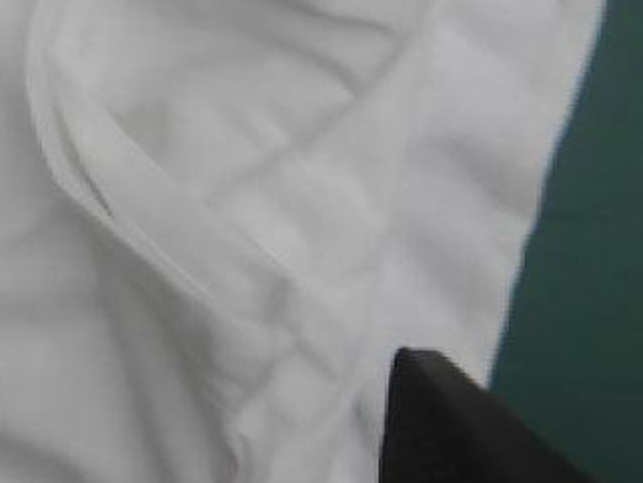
In the hand cam, gripper up or down to aim squarely at the T-shirt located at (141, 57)?
Up.

Please say if the T-shirt is on the left or right of the tool.
Left.

Ignoring left-right and up-down, how far ahead of the fingers along the gripper's axis is the T-shirt?
Approximately 0.131 m.

